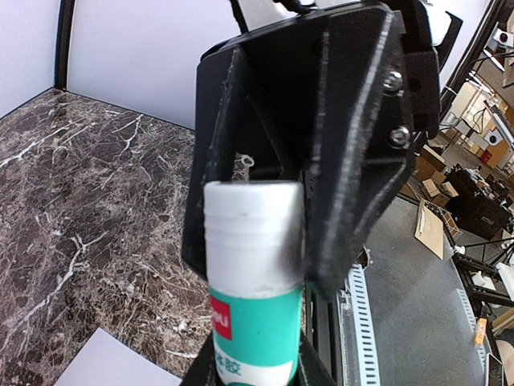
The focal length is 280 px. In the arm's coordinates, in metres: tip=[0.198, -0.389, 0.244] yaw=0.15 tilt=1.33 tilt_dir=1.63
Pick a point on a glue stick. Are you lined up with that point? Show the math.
Glue stick: at (252, 219)
Where the gripper would land if lowered vertically: (256, 340)
Offset right in the image ~ -0.022 m
Offset up in the image ~ 0.001 m
Image right, in the arm's axes = (cos(yaw), sin(yaw)) = (cos(0.15), sin(0.15)) = (0.989, 0.149)
Image up, in the arm's axes = (-sin(yaw), cos(yaw)) = (-0.149, 0.989)
Move = offset right * image right + offset up * image up = -0.022 * (0.989, 0.149) + 0.001 * (-0.149, 0.989) = (-0.022, -0.002) m
New position = tip + move = (0.198, -0.389) + (-0.022, -0.002) = (0.176, -0.391) m
Distance to move = sqrt((-0.022)**2 + (-0.002)**2) = 0.022 m
Lined up (within 0.02 m)? 0.022 >= 0.02, so no
